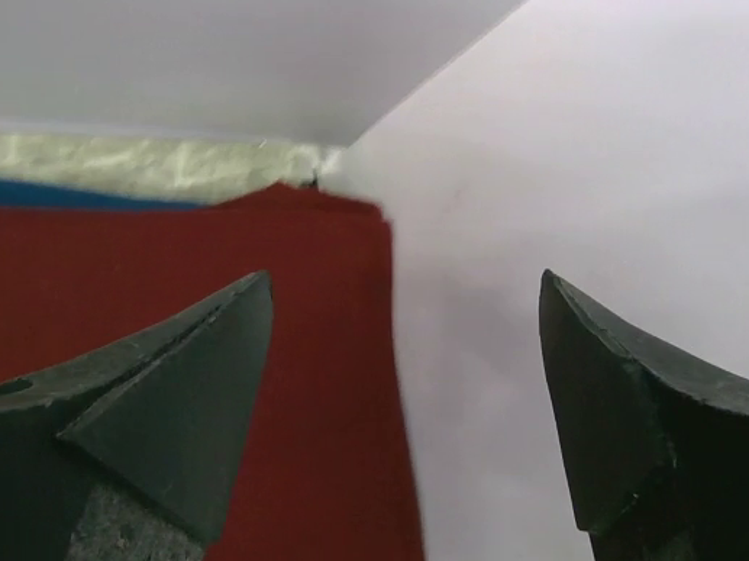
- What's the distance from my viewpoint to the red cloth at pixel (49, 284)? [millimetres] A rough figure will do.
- The red cloth sits about 241 millimeters away.
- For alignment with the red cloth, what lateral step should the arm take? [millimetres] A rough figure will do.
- Estimate: 155 millimeters to the left.
